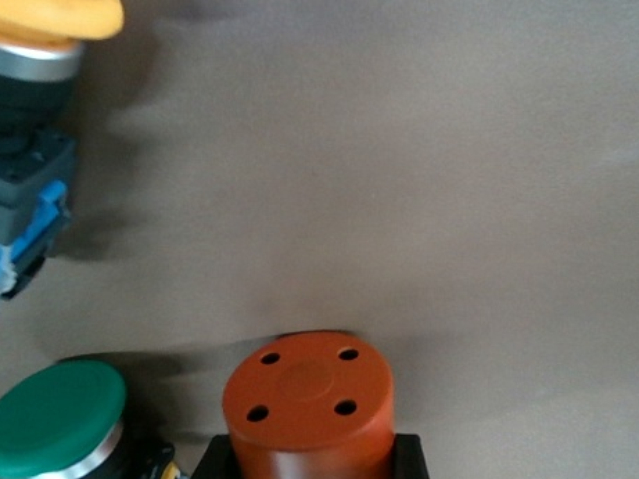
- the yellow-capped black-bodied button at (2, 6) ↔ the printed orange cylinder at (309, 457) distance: 0.105 m
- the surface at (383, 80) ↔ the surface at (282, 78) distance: 0.023 m
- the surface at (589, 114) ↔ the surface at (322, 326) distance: 0.091 m
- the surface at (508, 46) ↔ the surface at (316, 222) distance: 0.062 m
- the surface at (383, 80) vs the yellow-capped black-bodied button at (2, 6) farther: the surface at (383, 80)
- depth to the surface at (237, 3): 0.118 m
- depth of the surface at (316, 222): 0.142 m
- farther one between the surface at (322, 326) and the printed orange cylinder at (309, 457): the surface at (322, 326)
